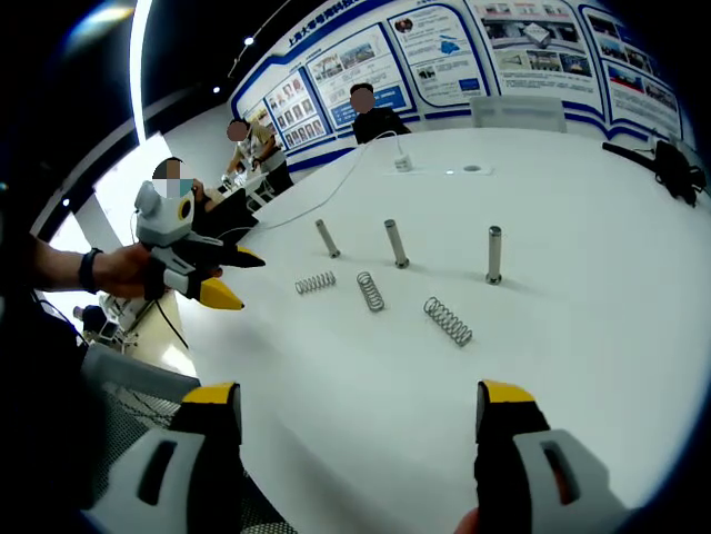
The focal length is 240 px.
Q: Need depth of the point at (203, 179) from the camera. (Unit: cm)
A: About 339.5 cm
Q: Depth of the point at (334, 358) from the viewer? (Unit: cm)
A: About 20.2 cm
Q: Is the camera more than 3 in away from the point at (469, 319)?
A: Yes
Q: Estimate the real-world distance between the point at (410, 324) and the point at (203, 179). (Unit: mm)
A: About 4725 mm
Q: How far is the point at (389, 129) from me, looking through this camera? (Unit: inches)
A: About 66.2 in
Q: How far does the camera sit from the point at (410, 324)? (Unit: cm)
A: About 20.3 cm
